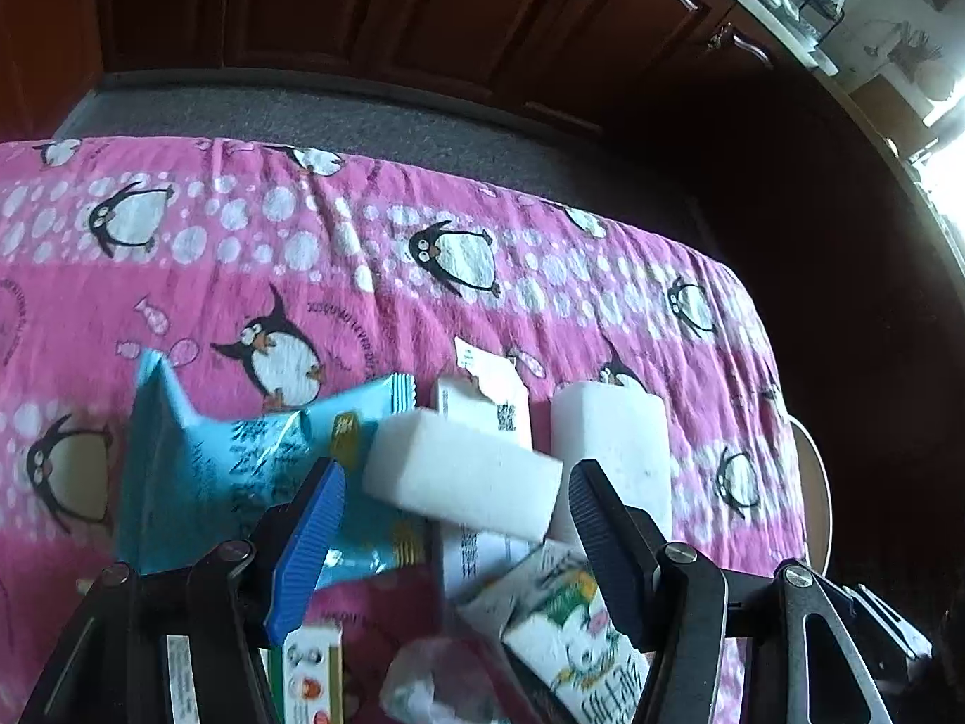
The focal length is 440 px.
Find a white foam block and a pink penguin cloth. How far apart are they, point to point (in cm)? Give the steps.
White foam block: at (432, 467), depth ≈ 12.2 cm
Pink penguin cloth: at (280, 216), depth ≈ 20.8 cm
Offset across the image ≈ 13.9 cm
Depth offset = 20.8 - 12.2 = 8.6 cm
Total distance = √(offset across the image² + depth offset²) = √(13.9² + 8.6²) = 16.3 cm
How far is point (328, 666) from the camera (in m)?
0.118
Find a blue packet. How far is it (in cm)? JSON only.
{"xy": [202, 480], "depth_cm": 11.5}
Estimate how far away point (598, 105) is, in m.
1.069
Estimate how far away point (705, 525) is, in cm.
22.5
